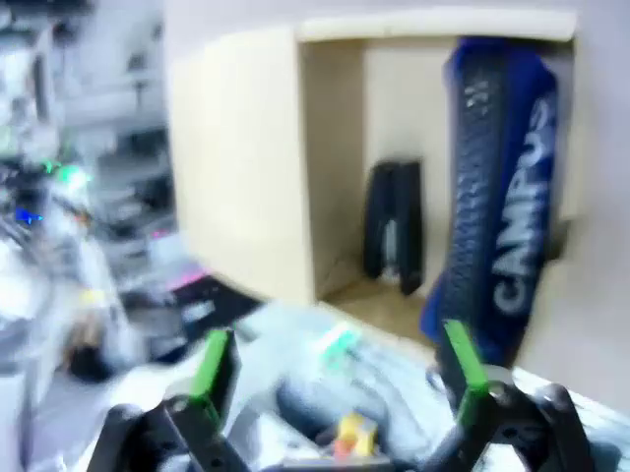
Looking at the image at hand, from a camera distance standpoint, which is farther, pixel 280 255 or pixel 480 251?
pixel 280 255

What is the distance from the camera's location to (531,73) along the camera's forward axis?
14.9cm

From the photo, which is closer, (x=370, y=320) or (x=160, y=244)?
(x=370, y=320)

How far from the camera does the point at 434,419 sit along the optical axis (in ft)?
1.86

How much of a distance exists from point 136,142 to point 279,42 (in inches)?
90.86

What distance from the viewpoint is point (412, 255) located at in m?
0.31

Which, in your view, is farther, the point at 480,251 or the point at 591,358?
the point at 591,358

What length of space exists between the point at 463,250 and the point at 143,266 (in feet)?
7.55

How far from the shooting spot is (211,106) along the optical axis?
0.32m

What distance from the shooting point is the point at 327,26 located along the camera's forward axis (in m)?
0.21

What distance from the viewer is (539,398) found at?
0.09 m

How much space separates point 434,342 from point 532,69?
0.658ft

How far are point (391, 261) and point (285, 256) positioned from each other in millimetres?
102

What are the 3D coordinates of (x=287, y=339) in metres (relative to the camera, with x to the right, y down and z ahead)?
(-0.043, 0.151, 0.549)

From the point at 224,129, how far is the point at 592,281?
1.121ft

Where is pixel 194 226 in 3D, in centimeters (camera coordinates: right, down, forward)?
(-14.4, -2.1, 41.0)

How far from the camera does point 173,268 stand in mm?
2274

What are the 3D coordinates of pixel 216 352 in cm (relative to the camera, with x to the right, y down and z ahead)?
(-3.5, 3.9, 12.0)

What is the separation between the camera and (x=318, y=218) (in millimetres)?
295

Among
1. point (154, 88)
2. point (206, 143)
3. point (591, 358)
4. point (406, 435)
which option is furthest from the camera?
point (154, 88)

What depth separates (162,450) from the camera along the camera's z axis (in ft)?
0.28

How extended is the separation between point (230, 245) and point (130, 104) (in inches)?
94.45

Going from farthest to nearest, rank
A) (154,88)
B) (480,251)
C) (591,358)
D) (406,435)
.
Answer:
(154,88) → (406,435) → (591,358) → (480,251)
